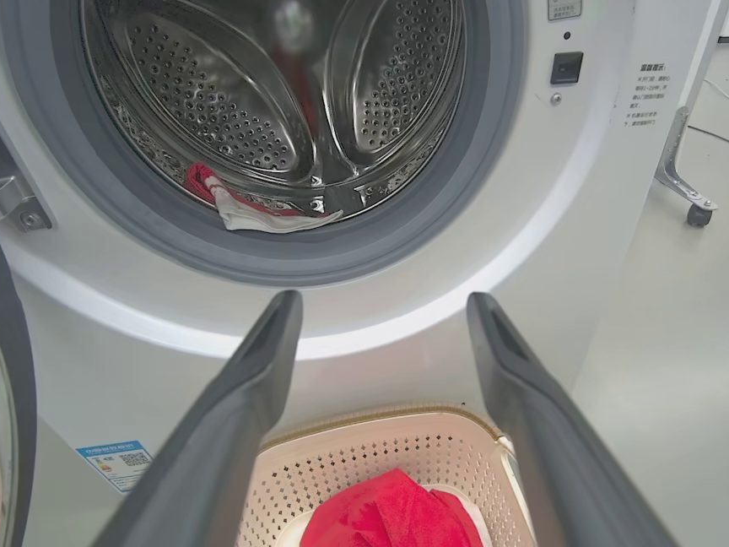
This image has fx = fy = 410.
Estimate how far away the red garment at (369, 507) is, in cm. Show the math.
Physical span ≈ 15.7 cm
Edges: (317, 507), (463, 507)
Span in the image = 463 - 317 = 146 px
Distance = focal length * physical span / span in the image = 410 * 15.7 / 146 = 44.1 cm
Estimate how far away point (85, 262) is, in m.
0.312
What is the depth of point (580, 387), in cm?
60.5
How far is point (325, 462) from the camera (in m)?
0.436
